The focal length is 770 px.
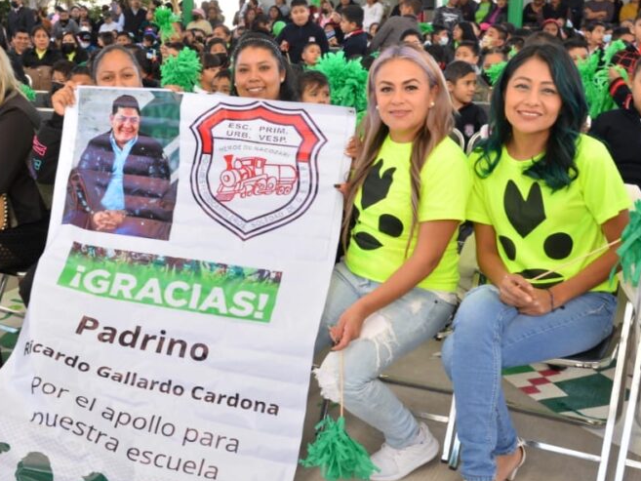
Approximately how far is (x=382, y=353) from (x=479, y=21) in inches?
485

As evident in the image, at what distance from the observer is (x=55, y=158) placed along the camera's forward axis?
3418 mm

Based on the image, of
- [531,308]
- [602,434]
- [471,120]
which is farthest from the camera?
[471,120]

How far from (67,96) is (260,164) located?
1.02m

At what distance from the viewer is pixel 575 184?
8.13 ft

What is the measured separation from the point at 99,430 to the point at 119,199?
2.84 feet

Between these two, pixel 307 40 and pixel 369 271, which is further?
pixel 307 40

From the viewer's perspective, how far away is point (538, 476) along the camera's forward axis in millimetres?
2697

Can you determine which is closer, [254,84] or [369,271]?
[369,271]

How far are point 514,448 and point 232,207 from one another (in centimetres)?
125

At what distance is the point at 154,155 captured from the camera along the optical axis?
9.36 feet

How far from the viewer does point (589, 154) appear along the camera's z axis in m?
2.47

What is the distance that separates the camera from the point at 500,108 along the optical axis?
258 centimetres

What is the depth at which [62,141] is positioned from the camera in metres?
2.99

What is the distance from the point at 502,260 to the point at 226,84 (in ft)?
9.87

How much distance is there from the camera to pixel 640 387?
2998mm

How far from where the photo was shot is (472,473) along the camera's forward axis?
2361 millimetres

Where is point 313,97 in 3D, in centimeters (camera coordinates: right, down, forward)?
(-4, -71, 385)

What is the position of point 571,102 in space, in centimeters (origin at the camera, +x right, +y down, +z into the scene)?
(77, -42, 246)

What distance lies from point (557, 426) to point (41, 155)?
2.45m

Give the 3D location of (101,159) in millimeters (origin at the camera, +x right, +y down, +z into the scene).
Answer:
(-846, -314, 2941)

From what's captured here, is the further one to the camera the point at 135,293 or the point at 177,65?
the point at 177,65

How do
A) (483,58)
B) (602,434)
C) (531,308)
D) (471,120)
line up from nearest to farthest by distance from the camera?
(531,308) → (602,434) → (471,120) → (483,58)
